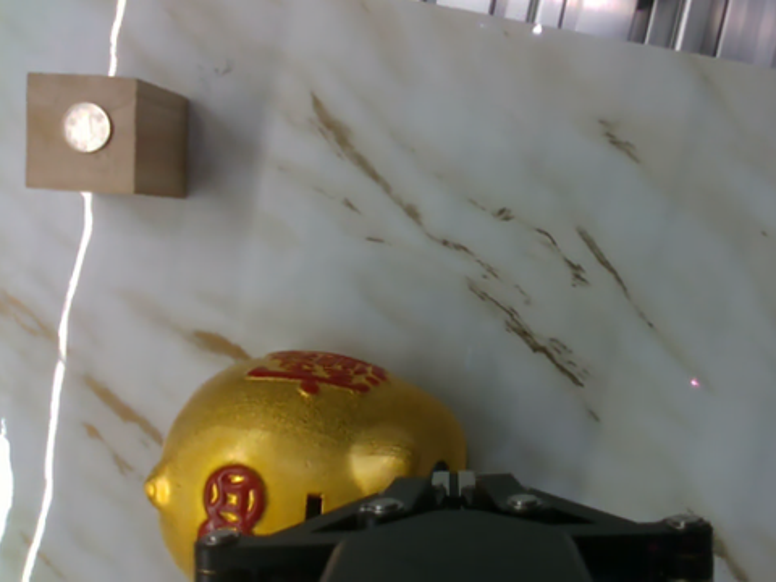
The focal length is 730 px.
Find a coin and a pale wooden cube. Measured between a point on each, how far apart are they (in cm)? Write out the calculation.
Coin: pixel (86, 122), depth ≈ 37.2 cm
Pale wooden cube: pixel (136, 167), depth ≈ 37.6 cm
Offset across the image ≈ 3.3 cm
Depth offset = 37.6 − 37.2 = 0.4 cm
Distance = √(offset across the image² + depth offset²) = √(3.3² + 0.4²) = 3.3 cm
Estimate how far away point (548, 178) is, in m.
0.42
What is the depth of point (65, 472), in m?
0.45
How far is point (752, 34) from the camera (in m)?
0.41
